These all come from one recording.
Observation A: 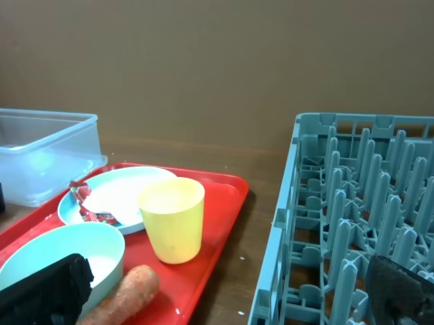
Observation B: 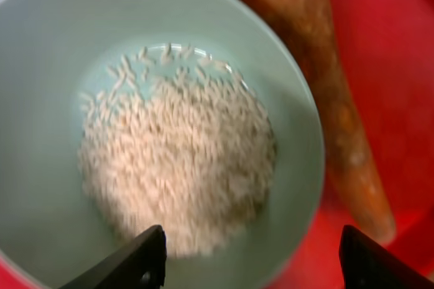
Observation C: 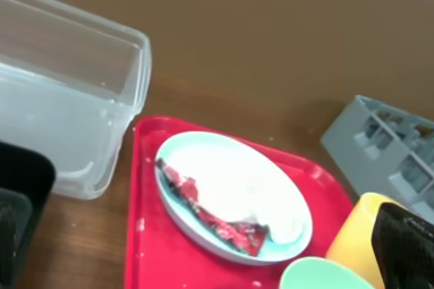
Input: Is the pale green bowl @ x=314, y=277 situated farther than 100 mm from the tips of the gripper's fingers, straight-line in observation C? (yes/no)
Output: Yes
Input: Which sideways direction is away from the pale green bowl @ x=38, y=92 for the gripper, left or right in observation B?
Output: Right
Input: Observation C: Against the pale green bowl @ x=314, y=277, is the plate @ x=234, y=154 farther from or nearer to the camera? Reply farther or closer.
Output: Farther
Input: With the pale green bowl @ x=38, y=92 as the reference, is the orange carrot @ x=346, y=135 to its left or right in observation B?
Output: Right
